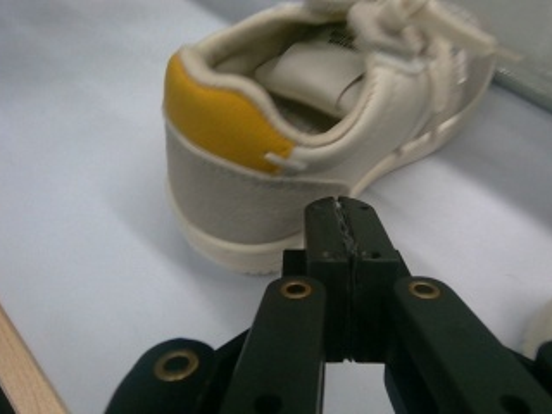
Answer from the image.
Give the depth of the tongue label at <319, 78> relative to the camera. (Unit: millimeters)
124 mm

Point <321, 144> — depth (millimeters)?
104 mm

Is point <435, 142> at a shallower depth than point <494, 306>? (Y/N)
N

How much further from the lens than point <461, 302> is point <33, 383> (millimeters)?
59 mm

What distance separates point <321, 144> from the tongue label at <319, 78> (millimeters)?
32 mm

What distance separates point <90, 133> from the camera (millimeters)?
180 mm

How far into the scene is point <501, 149>, counting from the camera (millimeters)?
164 mm

What is the Euclidean distance between point <90, 133> and point <33, 383> (millimeters)?
106 mm

